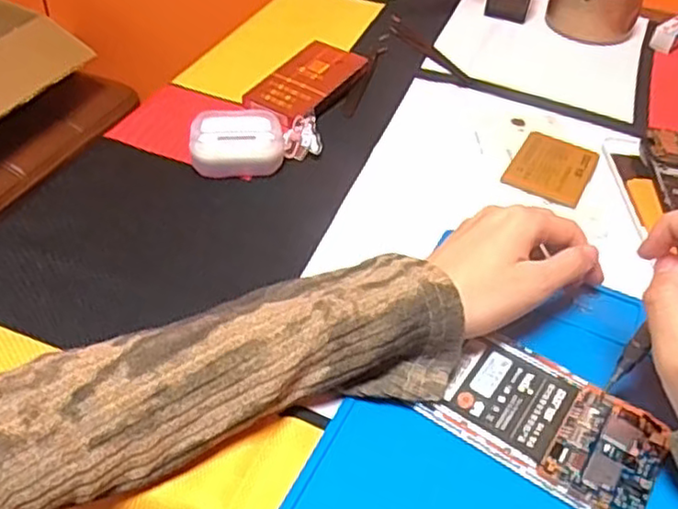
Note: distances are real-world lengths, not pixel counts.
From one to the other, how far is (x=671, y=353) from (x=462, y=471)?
110 millimetres

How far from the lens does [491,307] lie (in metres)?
0.35

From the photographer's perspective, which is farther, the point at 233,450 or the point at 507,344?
the point at 507,344

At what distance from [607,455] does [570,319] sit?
96mm

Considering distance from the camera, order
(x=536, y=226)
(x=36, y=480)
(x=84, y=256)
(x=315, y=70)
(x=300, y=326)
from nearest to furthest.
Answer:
(x=36, y=480)
(x=300, y=326)
(x=536, y=226)
(x=84, y=256)
(x=315, y=70)

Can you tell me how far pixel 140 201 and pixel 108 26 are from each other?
0.90 m

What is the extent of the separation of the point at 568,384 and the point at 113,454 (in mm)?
233

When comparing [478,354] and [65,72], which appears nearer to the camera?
[478,354]

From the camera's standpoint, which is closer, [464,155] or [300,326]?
[300,326]

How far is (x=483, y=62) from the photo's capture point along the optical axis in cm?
62.3

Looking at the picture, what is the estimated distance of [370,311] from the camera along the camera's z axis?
1.075 ft

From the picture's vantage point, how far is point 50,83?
97.3 cm

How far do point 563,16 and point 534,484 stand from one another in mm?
506

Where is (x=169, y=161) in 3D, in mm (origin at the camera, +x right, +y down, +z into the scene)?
(-123, -68, 487)

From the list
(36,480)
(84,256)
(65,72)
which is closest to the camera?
(36,480)

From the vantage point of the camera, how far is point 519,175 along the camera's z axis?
487 millimetres

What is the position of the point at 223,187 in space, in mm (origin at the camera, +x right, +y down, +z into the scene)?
(-82, -47, 478)

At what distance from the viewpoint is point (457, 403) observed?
0.35 metres

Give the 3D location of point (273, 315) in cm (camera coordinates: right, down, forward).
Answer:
(-3.2, 2.9, 32.2)

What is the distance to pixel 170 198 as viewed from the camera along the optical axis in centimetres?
46.6

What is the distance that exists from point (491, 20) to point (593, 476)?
50.3 cm

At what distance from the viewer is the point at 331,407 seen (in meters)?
0.35

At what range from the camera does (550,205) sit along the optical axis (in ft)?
1.56
